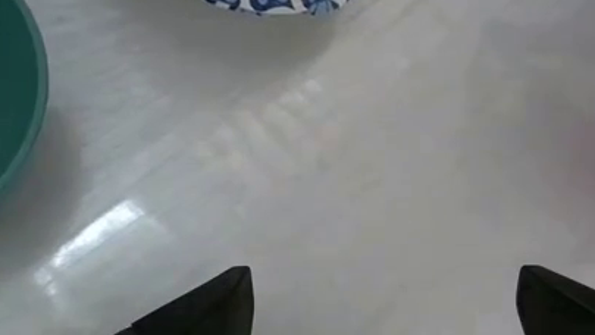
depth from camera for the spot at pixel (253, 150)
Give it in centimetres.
30.6cm

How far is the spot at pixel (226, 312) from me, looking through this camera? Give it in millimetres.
87mm

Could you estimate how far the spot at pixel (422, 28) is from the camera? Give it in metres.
0.379m

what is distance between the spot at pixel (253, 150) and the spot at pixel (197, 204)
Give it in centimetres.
4.9cm

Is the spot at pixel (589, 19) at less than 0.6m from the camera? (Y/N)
Y

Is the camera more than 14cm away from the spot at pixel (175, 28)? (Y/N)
Y

